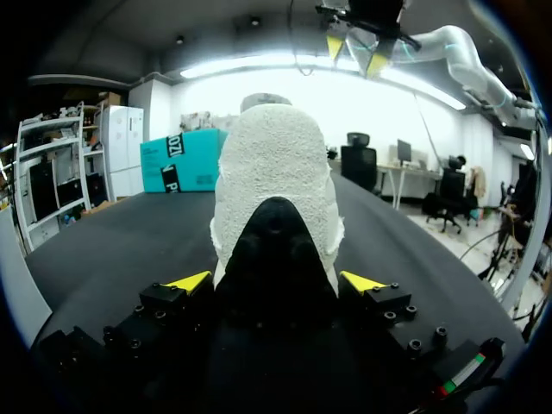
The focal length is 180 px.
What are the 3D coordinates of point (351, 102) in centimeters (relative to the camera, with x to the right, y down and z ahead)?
(134.1, -196.3, 263.8)

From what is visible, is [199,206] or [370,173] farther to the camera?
[370,173]

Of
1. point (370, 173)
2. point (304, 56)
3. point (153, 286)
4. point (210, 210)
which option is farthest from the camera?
point (304, 56)

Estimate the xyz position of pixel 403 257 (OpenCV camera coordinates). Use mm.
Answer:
(134, 48, 155)

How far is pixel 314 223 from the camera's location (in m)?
0.086

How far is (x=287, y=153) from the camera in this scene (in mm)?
87

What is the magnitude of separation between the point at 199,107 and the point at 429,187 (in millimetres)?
4950

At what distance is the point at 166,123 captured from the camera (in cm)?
285.0

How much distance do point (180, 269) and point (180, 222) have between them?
125mm

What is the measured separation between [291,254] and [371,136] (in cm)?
348.3

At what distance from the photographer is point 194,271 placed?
0.144 metres

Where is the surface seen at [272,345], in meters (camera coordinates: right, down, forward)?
(-0.002, 0.075, 0.082)

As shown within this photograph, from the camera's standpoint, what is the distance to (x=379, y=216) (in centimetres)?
27.4

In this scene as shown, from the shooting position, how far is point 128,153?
2.189 metres

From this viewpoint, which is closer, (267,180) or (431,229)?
(267,180)

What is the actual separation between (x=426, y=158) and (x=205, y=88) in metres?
4.675

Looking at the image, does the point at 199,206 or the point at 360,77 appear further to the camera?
the point at 360,77

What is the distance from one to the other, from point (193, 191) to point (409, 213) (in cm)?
318.1

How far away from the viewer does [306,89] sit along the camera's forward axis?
266.1 centimetres

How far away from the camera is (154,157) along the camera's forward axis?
42.0 cm

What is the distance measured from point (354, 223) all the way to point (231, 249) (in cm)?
20.6

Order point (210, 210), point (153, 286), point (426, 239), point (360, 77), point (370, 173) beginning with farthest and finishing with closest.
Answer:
point (360, 77) > point (370, 173) > point (210, 210) > point (426, 239) > point (153, 286)

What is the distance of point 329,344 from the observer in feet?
0.261
